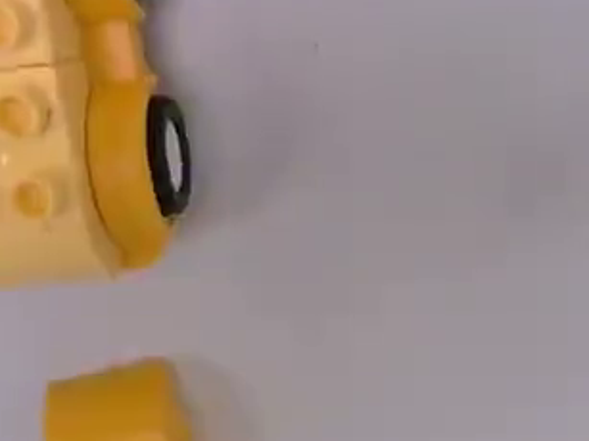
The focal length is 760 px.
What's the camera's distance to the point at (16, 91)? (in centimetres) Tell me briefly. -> From the viewpoint of this photo, the point at (16, 91) is 13.7 centimetres away.
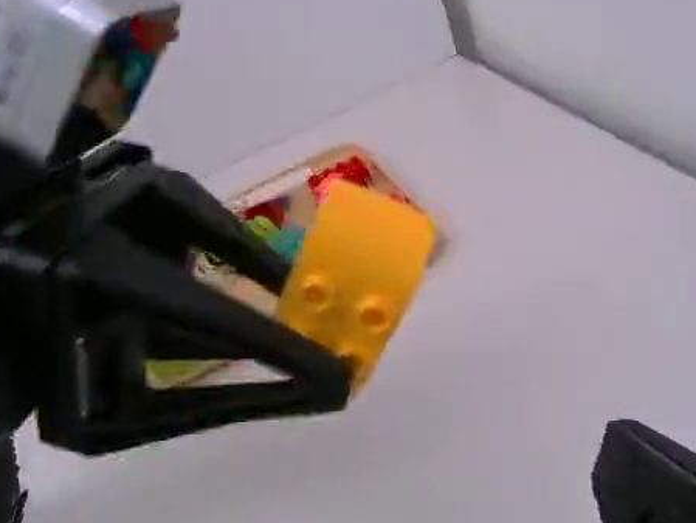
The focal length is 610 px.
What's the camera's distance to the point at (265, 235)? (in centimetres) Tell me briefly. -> From the viewpoint of this photo, the point at (265, 235) is 60.5 centimetres away.
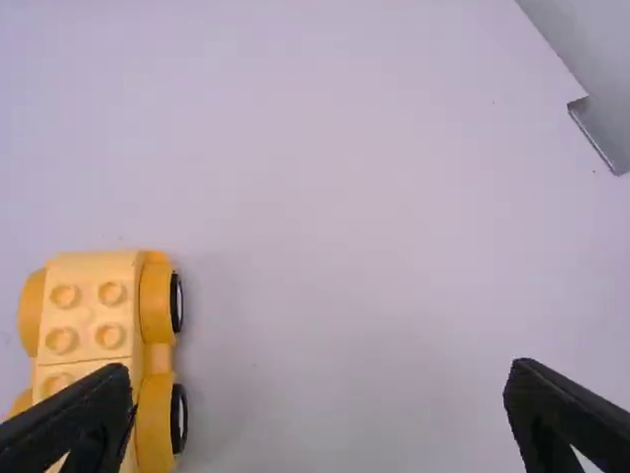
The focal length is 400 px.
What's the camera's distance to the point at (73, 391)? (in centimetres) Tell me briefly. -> From the viewpoint of this photo, the point at (73, 391) is 7.6 centimetres away.
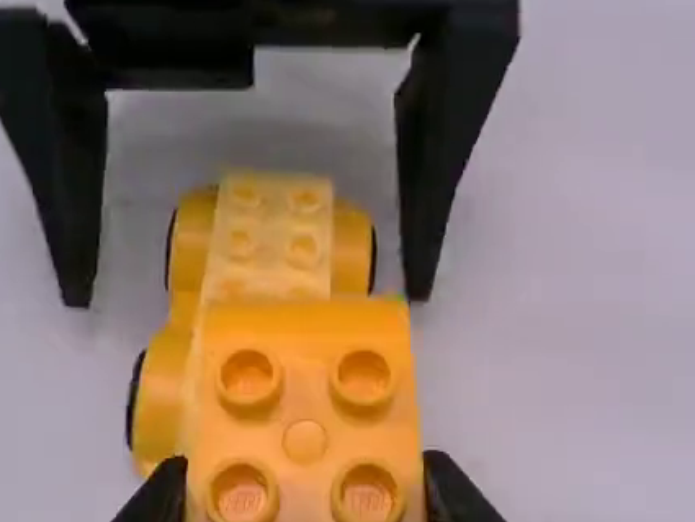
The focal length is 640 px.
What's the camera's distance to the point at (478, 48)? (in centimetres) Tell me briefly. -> From the viewpoint of this photo, the point at (478, 48) is 16.4 centimetres away.
